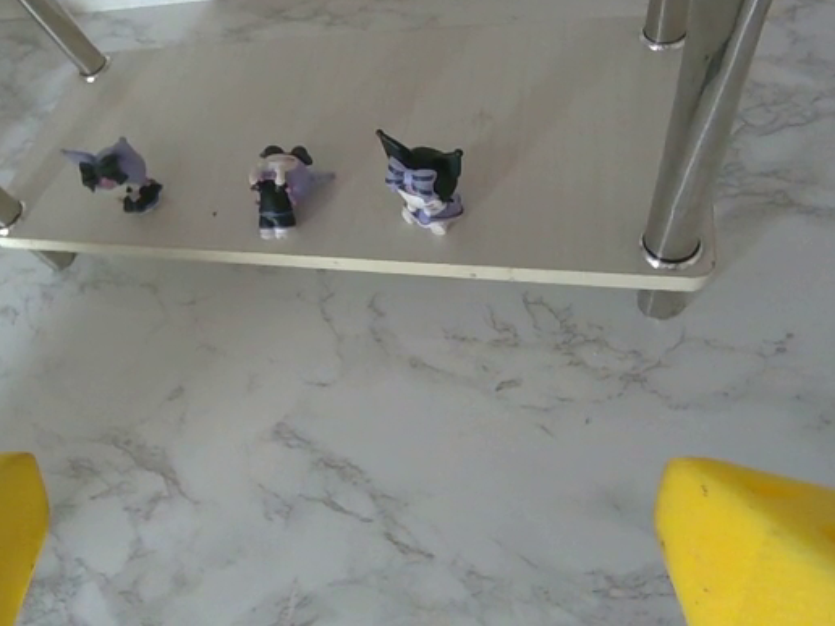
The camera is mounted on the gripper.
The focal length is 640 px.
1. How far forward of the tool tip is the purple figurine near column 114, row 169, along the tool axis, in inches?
Roughly 12.6in
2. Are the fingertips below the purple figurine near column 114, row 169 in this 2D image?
Yes
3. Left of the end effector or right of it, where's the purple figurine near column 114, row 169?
Left
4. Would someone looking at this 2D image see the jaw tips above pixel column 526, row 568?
Yes
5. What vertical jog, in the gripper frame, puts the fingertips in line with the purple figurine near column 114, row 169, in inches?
Down by 2.2in
